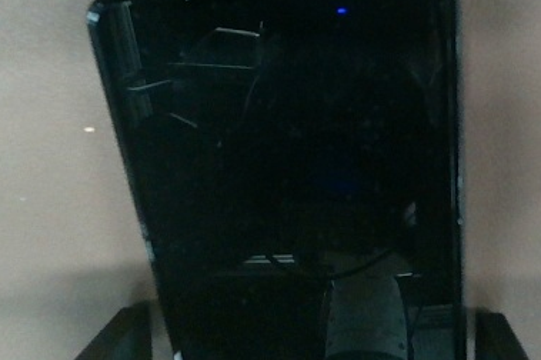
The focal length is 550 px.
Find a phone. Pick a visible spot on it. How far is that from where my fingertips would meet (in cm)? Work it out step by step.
Where the fingertips would meet: at (318, 324), depth ≈ 16.4 cm
Phone: at (286, 103), depth ≈ 10.9 cm
Forward = object depth − fingertip depth = 10.9 − 16.4 = -5.5 cm
Right of the fingertips ≈ -0.3 cm
Down from the fingertips ≈ -6.4 cm
Straight-line distance = √(forward² + right² + down²) = √((-5.5)² + (-0.3)² + (-6.4)²) = 8.4 cm
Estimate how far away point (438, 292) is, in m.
0.123
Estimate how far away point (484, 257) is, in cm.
13.8
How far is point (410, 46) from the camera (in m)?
0.105
